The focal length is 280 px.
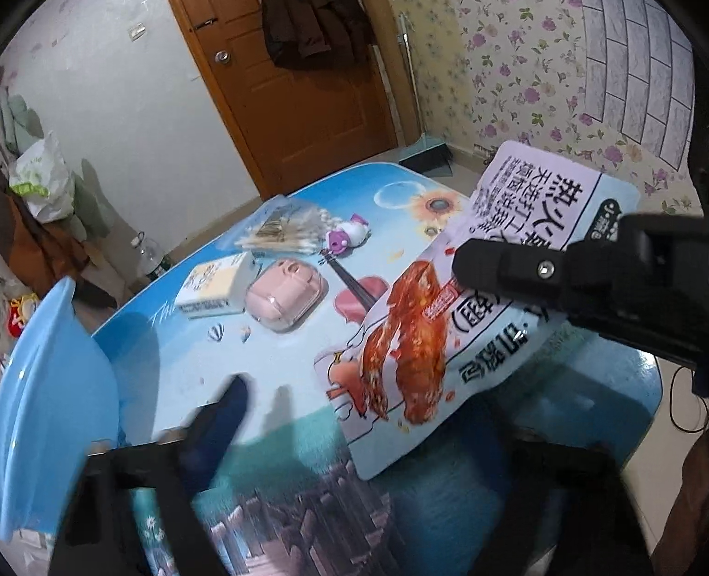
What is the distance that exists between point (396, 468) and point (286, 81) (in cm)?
156.7

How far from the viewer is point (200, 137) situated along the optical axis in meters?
1.122

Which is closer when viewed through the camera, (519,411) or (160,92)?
(519,411)

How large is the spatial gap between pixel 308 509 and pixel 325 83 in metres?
1.638

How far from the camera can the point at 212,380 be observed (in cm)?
16.1

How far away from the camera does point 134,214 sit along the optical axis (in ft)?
3.788

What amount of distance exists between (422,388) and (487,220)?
0.068 meters

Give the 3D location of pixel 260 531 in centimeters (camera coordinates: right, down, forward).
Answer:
(-4.4, 11.4, 9.1)

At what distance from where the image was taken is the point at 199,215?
4.508 feet

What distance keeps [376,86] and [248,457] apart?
1.751 metres

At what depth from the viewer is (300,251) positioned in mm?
219

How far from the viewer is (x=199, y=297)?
19.0 centimetres

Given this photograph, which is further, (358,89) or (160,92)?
(358,89)

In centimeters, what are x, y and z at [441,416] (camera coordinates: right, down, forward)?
(3.0, 4.4, 8.7)

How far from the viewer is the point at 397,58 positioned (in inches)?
42.63

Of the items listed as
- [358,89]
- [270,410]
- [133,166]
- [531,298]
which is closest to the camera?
[531,298]

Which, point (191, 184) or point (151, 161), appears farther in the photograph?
point (191, 184)

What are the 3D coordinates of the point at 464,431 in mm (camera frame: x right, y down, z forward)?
(48, 62, 106)

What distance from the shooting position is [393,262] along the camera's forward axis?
7.52 inches

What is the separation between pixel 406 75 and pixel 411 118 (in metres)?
0.264

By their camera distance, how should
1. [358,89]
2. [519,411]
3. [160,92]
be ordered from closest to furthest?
[519,411] → [160,92] → [358,89]

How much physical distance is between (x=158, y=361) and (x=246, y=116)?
55.15 inches

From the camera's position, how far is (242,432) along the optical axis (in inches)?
5.18
